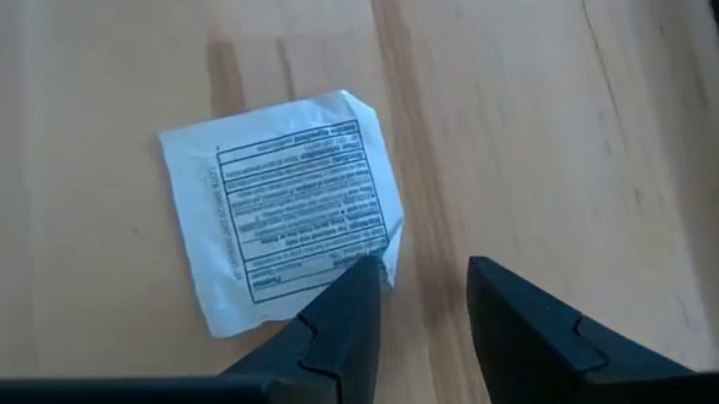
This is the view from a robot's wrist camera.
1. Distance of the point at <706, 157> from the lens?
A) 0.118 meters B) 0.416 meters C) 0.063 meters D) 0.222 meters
A) 0.118 meters
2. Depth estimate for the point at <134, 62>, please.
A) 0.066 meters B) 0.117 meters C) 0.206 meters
B) 0.117 meters
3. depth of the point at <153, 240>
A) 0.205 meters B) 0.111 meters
B) 0.111 meters
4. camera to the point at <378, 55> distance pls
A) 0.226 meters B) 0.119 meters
B) 0.119 meters
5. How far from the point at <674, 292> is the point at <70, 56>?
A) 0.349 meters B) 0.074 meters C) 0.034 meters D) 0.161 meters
D) 0.161 meters
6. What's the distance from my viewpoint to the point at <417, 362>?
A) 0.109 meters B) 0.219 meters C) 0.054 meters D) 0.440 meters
A) 0.109 meters
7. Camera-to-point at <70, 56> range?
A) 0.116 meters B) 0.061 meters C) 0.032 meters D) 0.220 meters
A) 0.116 meters
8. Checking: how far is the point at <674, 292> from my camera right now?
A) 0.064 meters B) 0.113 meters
B) 0.113 meters
